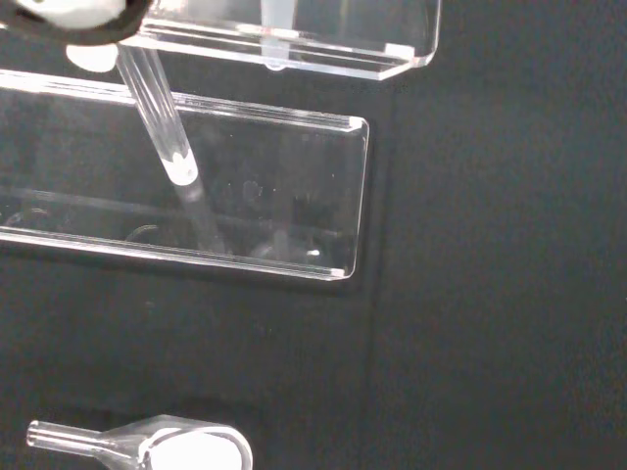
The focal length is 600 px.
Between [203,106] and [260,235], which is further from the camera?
[203,106]

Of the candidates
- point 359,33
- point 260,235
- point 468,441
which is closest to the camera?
point 359,33

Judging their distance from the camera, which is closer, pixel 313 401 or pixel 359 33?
pixel 359 33

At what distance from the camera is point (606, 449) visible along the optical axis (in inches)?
11.76

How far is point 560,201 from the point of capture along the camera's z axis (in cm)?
33.8

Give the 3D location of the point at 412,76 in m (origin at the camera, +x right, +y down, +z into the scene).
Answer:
(0.057, -0.095, 0.358)

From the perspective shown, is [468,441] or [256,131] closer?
[468,441]

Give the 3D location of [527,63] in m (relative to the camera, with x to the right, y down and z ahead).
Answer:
(0.128, -0.105, 0.365)

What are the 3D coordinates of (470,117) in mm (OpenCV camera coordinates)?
(90, -70, 351)

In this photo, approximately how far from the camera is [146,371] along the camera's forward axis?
11.71 inches

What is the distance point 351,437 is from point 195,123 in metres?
0.19

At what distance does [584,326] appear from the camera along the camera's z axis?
0.32 meters

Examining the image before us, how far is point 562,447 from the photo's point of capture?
0.30 metres

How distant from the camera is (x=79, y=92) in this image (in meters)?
0.34

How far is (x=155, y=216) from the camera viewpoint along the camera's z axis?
320mm

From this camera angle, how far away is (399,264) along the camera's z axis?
321 mm

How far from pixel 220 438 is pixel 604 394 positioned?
0.633 feet

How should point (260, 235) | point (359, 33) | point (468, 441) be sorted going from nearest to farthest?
point (359, 33), point (468, 441), point (260, 235)

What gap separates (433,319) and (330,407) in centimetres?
7.0

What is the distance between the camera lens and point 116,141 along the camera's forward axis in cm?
33.2

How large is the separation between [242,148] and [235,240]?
5.4cm

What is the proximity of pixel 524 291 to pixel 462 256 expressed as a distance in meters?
0.04
